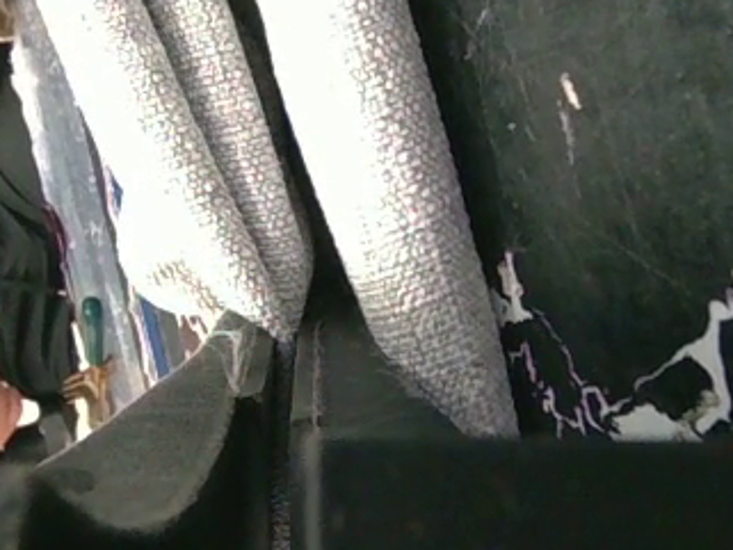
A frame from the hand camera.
Looking at this photo, is the surface at x=665, y=215 or the surface at x=266, y=53 farther from where the picture was taken?
Answer:
surface at x=266, y=53
What's the z-distance of the surface at x=60, y=211 from the camera (millimeters)? Leave out the unit.
Answer:
680
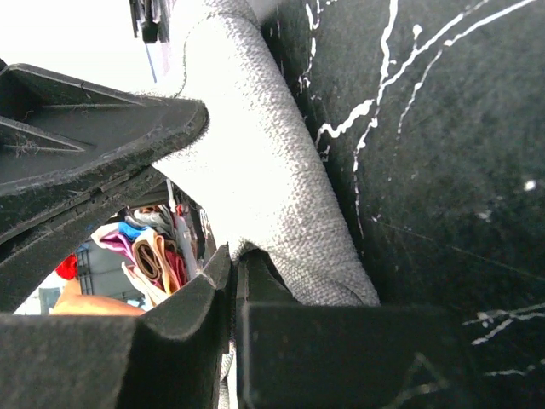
Looking at this photo, is the surface at x=450, y=143 or the surface at x=34, y=162 farther from where the picture was taken?
Answer:
surface at x=34, y=162
What's the z-distance of the surface at x=59, y=105 from the camera (millimeters)? Leave out the unit.
Answer:
131
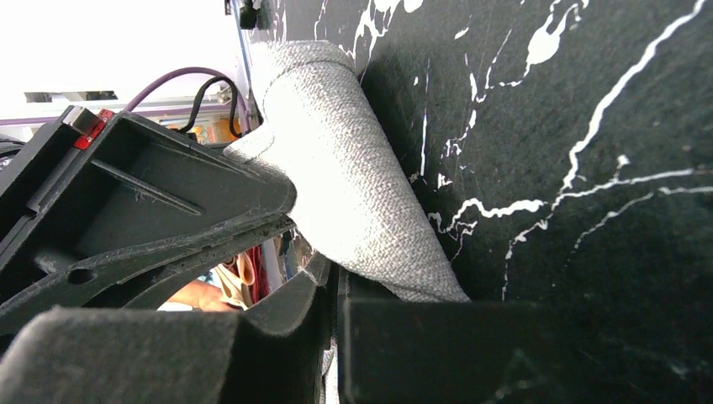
Looking at this photo, is the surface at x=29, y=283 or the surface at x=491, y=353 farther from where the picture was taken?
Answer:
surface at x=29, y=283
What's the z-distance of the surface at x=520, y=123 from the camera (millimeters)? Leave out the unit.
Answer:
71
